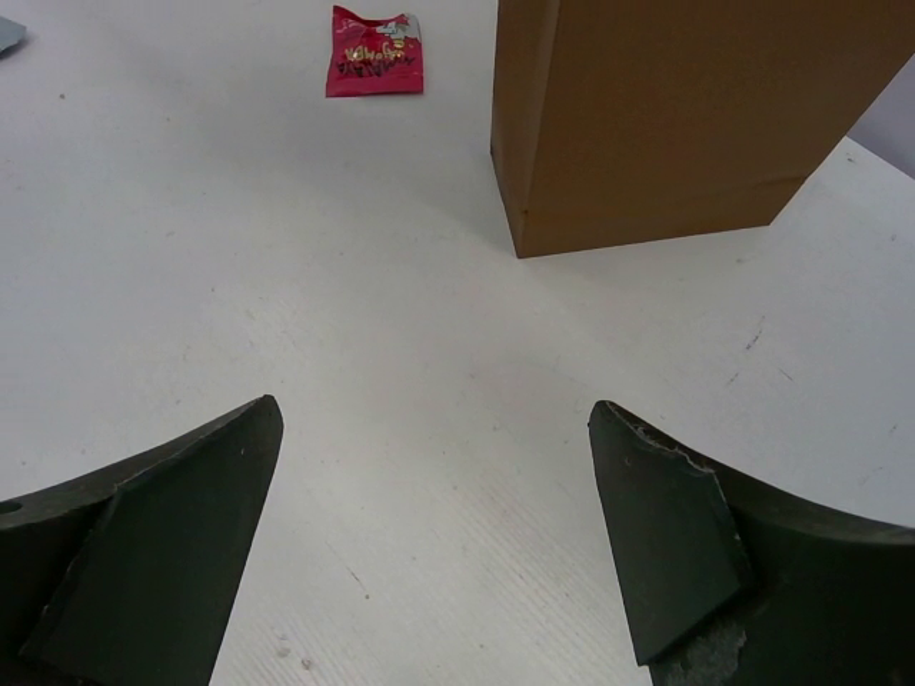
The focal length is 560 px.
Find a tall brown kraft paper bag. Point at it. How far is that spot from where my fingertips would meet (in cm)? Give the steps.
Where the fingertips would meet: at (434, 414), depth ≈ 14.9 cm
Tall brown kraft paper bag: at (652, 120), depth ≈ 32.2 cm
Ahead = object depth - fingertip depth = 32.2 - 14.9 = 17.3 cm
Right of the fingertips ≈ 11.9 cm
Down from the fingertips ≈ -15.0 cm
Distance = √(ahead² + right² + down²) = √(17.3² + 11.9² + (-15.0)²) = 25.8 cm
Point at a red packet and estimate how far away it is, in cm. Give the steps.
Location: (376, 60)
Edges: (333, 51), (422, 51)
Size in pixels = 422 - 333 = 89 px
Physical size ≈ 8.3 cm
Depth = focal length · physical size / size in pixels = 560 · 8.3 / 89 = 52.2 cm
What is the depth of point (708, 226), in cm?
43.4
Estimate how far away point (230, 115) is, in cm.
49.5
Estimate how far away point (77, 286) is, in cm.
42.2
